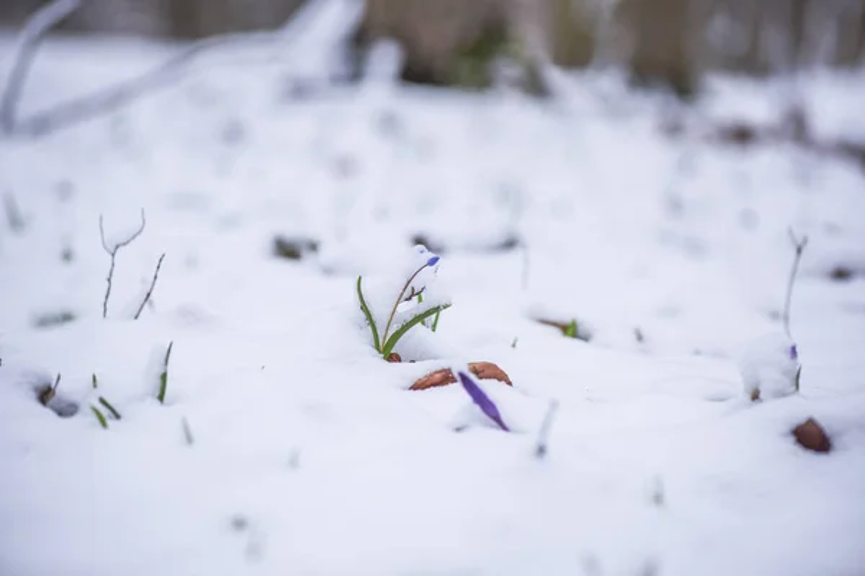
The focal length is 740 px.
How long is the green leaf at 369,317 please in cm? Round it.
5
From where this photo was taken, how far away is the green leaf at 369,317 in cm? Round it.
47
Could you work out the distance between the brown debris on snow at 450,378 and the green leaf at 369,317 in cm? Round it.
6
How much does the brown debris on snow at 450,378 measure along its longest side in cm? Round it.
6
